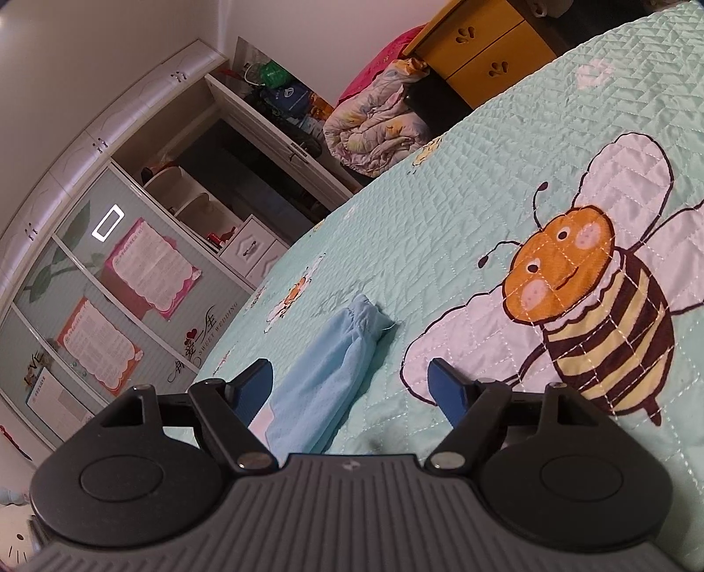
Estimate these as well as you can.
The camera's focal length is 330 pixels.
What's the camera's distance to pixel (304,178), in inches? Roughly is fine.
110 in.
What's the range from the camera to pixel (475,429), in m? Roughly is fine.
0.07 m.
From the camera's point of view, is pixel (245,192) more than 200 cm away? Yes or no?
Yes.
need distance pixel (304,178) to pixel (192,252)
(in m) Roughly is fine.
1.26 m.
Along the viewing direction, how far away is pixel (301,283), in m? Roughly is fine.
0.60 m.
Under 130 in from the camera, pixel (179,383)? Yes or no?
Yes.
